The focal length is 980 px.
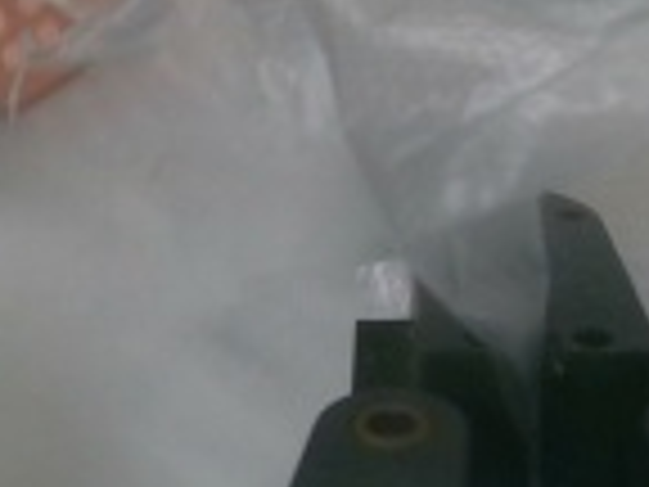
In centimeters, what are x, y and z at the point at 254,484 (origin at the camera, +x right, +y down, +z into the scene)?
(-1.6, 5.8, 24.3)

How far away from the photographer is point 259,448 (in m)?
0.250

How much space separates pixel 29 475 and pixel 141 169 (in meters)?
0.111

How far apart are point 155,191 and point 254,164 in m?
0.034

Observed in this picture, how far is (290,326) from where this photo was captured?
0.272m

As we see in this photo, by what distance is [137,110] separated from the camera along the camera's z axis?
0.358m

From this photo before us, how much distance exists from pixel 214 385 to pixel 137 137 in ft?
0.383

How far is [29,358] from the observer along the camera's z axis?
296 millimetres

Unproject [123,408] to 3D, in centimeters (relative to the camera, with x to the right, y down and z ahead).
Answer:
(-5.4, 4.4, 27.3)

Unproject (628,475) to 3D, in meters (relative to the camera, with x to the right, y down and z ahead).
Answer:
(0.022, 0.017, 0.070)

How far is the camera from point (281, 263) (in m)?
0.289

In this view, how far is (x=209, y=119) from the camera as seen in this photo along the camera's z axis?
34.2 cm

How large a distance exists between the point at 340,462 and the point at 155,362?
8.64 inches

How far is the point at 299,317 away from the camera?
0.896 ft

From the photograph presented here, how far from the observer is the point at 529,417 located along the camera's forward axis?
8.0 cm

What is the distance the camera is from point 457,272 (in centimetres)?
9.6

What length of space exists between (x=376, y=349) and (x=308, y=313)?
183 mm

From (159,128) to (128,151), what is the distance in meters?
0.013
